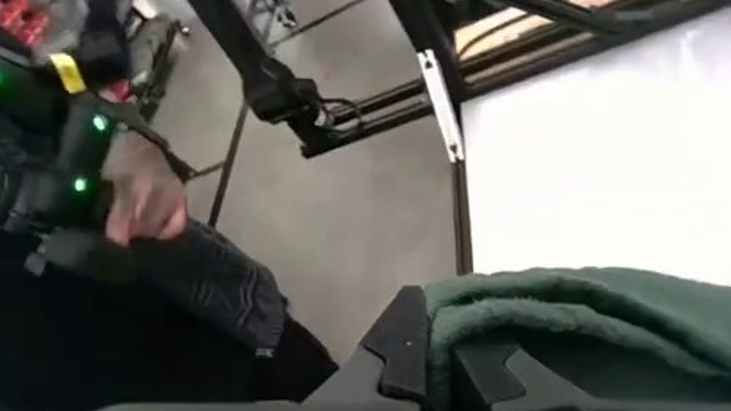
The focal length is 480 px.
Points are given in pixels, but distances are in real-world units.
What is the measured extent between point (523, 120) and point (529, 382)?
0.62m

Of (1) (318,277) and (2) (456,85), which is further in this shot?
(1) (318,277)

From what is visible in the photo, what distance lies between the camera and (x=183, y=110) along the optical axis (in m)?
3.56

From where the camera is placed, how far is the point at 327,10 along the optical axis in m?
3.20

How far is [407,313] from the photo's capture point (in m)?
0.09

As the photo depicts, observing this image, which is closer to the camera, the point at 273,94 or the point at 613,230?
the point at 613,230

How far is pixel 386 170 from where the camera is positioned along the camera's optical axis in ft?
6.81

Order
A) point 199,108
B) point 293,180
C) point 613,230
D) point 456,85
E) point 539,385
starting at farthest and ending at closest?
point 199,108, point 293,180, point 456,85, point 613,230, point 539,385

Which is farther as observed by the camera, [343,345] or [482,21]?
[343,345]

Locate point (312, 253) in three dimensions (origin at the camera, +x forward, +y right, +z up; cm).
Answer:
(201.1, -22.5, -21.0)

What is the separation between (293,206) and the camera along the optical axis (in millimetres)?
2255

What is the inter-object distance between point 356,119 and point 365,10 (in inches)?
94.06

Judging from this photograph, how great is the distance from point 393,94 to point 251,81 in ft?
0.75

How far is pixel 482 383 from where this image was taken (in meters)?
0.06

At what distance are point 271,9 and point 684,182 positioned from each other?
10.475ft

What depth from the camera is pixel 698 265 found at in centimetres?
42.7

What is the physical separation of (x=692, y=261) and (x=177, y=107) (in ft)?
12.25

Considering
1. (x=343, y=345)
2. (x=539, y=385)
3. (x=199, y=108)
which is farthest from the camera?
(x=199, y=108)

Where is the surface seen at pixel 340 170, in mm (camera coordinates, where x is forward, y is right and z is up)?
(2234, -116, 163)

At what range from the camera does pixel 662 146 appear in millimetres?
513

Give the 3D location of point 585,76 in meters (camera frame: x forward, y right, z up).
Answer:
(0.628, 0.295, 0.173)

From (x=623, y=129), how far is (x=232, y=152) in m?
2.55

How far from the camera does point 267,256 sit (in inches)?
84.82
